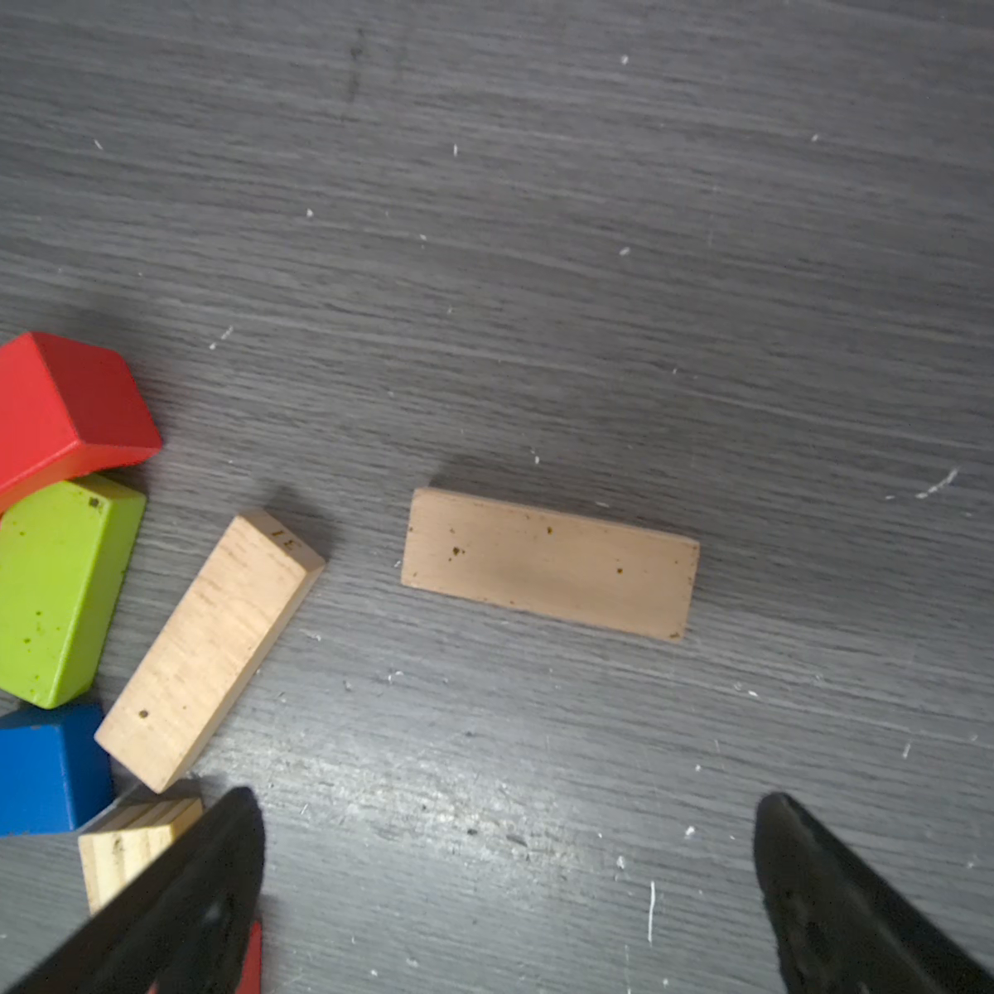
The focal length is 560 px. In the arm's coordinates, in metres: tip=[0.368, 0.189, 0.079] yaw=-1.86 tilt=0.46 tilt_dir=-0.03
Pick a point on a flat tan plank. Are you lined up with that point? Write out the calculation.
Flat tan plank: at (548, 564)
Going straight down, the gripper lands at: (538, 686)
Error right in the picture ≈ 0.003 m
Error up in the picture ≈ 0.034 m
Picture right, in the arm's axes = (cos(yaw), sin(yaw)) = (cos(-1.86), sin(-1.86)) = (-0.285, -0.958)
Picture up, in the arm's axes = (-sin(yaw), cos(yaw)) = (0.958, -0.285)
Move = error right × picture right + error up × picture up = 0.003 × (-0.285, -0.958) + 0.034 × (0.958, -0.285) = (0.032, -0.013) m
Goal = tip + move = (0.368, 0.189) + (0.032, -0.013) = (0.400, 0.176) m
Length of the move = √(0.032² + (-0.013)²) = 0.035 m
Lined up (within 0.02 m)? 0.035 ≥ 0.02, so no
